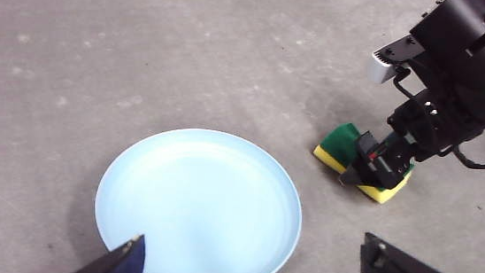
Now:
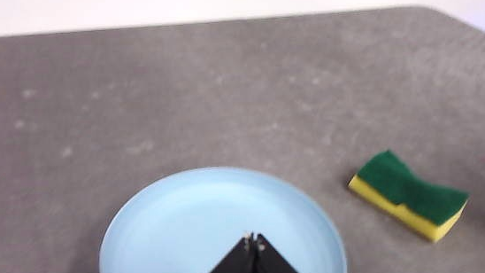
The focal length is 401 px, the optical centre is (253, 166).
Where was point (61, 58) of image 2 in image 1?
[53, 0]
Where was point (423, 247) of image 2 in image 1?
[369, 210]
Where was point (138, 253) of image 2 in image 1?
[127, 202]
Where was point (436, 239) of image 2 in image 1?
[381, 203]
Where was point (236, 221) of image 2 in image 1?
[213, 178]
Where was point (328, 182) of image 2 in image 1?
[298, 146]
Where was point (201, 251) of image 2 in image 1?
[181, 202]
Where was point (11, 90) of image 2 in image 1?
[6, 34]
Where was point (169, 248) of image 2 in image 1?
[154, 198]
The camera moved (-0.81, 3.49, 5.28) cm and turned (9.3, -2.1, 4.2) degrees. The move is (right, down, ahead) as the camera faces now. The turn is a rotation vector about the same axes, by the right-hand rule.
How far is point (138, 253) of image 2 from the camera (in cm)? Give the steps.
In image 1: (127, 202)
Lens distortion: small
Corrected for the turn = (127, 202) rotated by (-9.3, 2.1, -4.2) degrees = (145, 277)
Disparity in y = 277 - 253 = 24 px
Pixels from centre = 277 - 166 = 111 px
Depth = (focal length · move down - pixels from centre · move ahead) / disparity = (401 · 3.49 - 111 · 5.28) / 24 = (1399.49 - 586.08) / 24 = 813.41 / 24 = 33.9 cm
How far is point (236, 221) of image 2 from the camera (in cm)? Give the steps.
In image 1: (213, 178)
Lens distortion: small
Corrected for the turn = (213, 178) rotated by (-9.3, 2.1, -4.2) degrees = (231, 246)
Disparity in y = 246 - 221 = 25 px
Pixels from centre = 246 - 166 = 80 px
Depth = (focal length · move down - pixels from centre · move ahead) / disparity = (401 · 3.49 - 80 · 5.28) / 25 = (1399.49 - 422.4) / 25 = 977.09 / 25 = 39.1 cm
